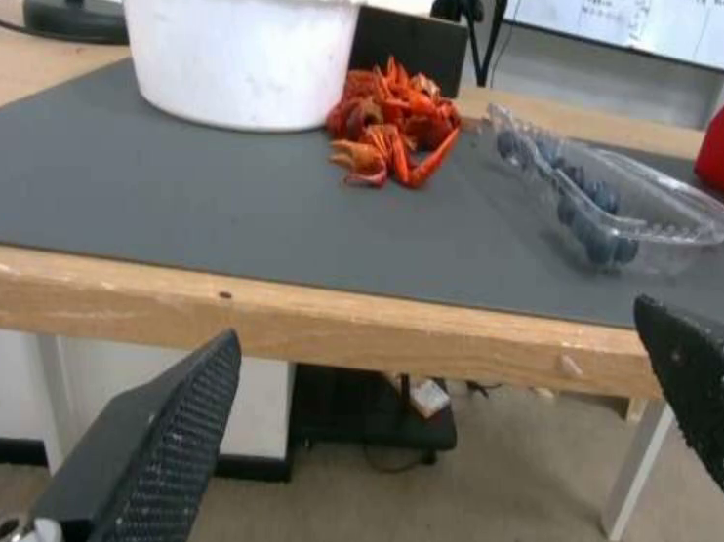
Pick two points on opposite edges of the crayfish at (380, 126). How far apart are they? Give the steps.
Actual size: about 10.5 cm
Endpoints: (338, 103), (443, 160)
Size in pixels = sqrt((443 - 338)^2 + (160 - 103)^2) = 119 px
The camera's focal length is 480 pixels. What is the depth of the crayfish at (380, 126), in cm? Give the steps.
Depth = focal length * actual size / size in pixels = 480 * 10.5 / 119 = 42.4 cm
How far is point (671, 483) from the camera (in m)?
1.396
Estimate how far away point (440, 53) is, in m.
0.684
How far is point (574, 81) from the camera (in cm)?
272.1
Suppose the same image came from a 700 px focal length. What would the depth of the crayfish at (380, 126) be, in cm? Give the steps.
Depth = focal length * actual size / size in pixels = 700 * 10.5 / 119 = 61.8 cm
